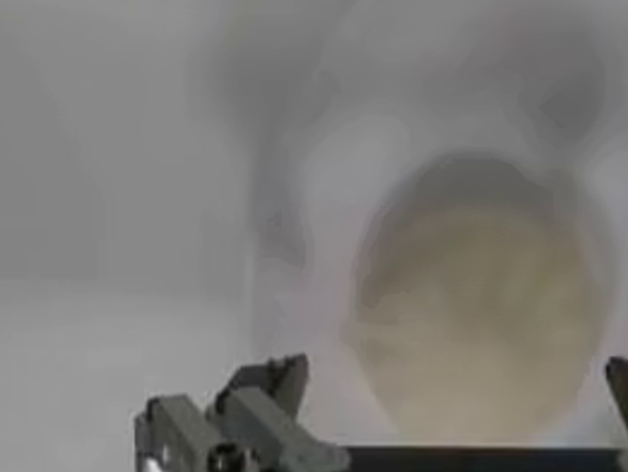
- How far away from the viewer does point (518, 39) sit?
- 26.3 centimeters
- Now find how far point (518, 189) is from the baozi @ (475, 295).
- 4.0 centimeters
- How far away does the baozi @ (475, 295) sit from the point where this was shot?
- 27.5 centimeters
